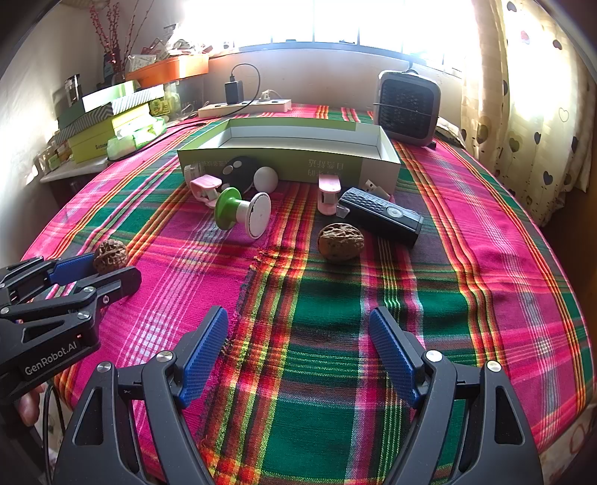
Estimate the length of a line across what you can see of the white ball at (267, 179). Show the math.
True size ≈ 2.3 cm
Edges: (253, 177), (278, 182)
Apparent size = √((278 − 253)² + (182 − 177)²) = 25 px
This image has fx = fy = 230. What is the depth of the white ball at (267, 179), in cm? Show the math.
Depth = focal length × true size ÷ apparent size = 230 × 2.3 ÷ 25 = 21.2 cm
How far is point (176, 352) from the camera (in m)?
0.072
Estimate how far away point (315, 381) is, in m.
0.096
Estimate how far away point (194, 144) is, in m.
0.246
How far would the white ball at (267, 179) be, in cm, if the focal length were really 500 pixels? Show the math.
Depth = focal length × true size ÷ apparent size = 500 × 2.3 ÷ 25 = 46.0 cm
